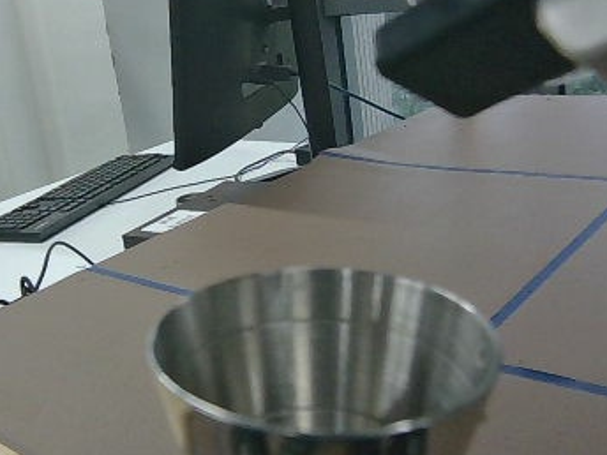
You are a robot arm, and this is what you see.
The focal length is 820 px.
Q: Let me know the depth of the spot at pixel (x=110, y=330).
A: 66.1 centimetres
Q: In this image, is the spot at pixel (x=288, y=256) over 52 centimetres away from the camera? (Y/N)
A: Y
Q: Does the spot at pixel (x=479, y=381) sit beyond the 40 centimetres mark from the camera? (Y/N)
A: N
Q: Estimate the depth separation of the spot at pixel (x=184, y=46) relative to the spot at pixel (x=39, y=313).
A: 23.3 centimetres
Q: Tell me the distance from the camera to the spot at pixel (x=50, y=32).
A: 245.7 centimetres
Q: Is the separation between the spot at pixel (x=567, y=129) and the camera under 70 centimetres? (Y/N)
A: N
